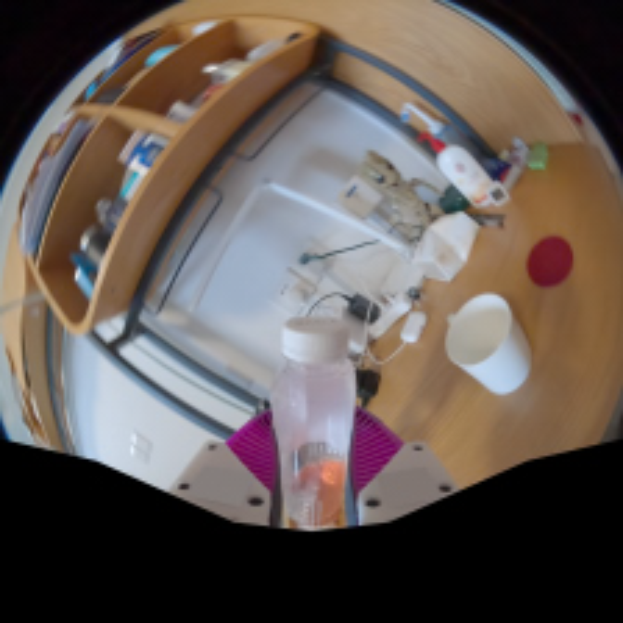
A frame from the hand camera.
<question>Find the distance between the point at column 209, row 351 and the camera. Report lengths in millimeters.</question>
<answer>587 millimeters</answer>
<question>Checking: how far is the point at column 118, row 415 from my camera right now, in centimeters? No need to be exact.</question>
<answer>63 centimeters</answer>
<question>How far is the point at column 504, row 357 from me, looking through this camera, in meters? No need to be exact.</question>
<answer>0.15 meters</answer>
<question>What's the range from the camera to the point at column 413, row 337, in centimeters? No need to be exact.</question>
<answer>39 centimeters</answer>
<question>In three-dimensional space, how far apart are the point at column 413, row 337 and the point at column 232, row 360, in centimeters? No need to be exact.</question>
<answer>44 centimeters</answer>
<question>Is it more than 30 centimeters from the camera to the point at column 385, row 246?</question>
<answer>yes</answer>
